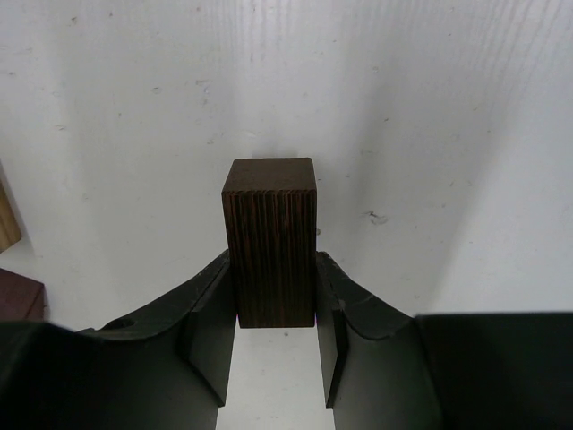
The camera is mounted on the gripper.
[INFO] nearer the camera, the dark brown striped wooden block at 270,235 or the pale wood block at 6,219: The dark brown striped wooden block.
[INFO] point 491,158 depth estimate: 13.6 centimeters.
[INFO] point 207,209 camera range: 16.2 centimeters.
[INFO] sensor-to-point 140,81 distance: 13.7 centimeters.
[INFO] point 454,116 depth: 13.0 centimeters.
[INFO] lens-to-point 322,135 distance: 14.0 centimeters.
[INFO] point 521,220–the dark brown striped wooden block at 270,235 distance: 11.0 centimeters.
